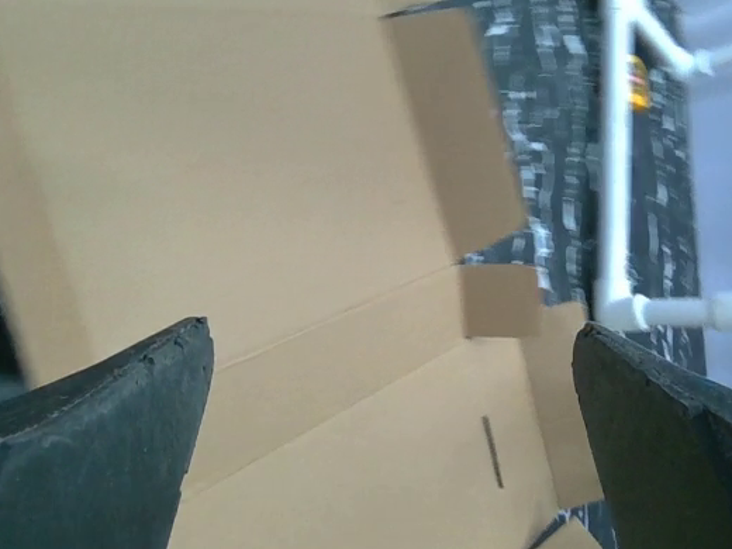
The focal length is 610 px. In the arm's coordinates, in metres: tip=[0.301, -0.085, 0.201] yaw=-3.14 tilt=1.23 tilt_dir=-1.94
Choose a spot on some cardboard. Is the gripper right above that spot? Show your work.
Cardboard: at (225, 140)
Going straight down, the gripper lands at: (107, 353)
Gap right in the image ≈ 0.049 m
Gap up in the image ≈ 0.115 m
Image right, in the arm's axes = (cos(yaw), sin(yaw)) = (cos(-3.14), sin(-3.14)) = (-1.000, -0.002)
Image up, in the arm's axes = (-sin(yaw), cos(yaw)) = (0.002, -1.000)
Move = gap right × image right + gap up × image up = 0.049 × (-1.000, -0.002) + 0.115 × (0.002, -1.000) = (-0.049, -0.115) m
Target = tip + move = (0.301, -0.085) + (-0.049, -0.115) = (0.252, -0.200) m
Length of the move = √((-0.049)² + (-0.115)²) = 0.125 m
Lined up (within 0.02 m)? 0.125 ≥ 0.02, so no
